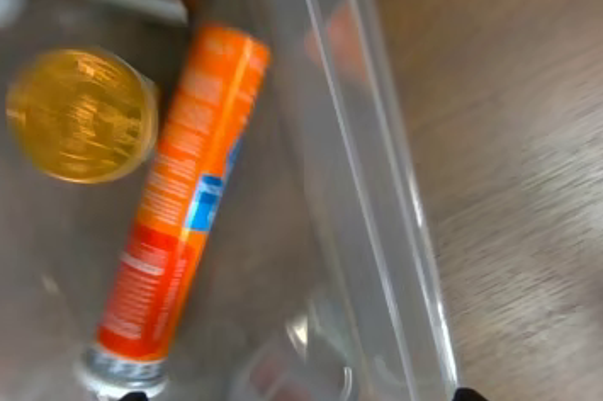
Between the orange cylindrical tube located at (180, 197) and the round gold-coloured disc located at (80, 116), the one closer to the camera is the round gold-coloured disc.
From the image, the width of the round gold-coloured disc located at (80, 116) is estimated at 42 millimeters.
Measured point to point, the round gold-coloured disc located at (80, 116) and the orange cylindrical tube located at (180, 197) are 46 millimeters apart.
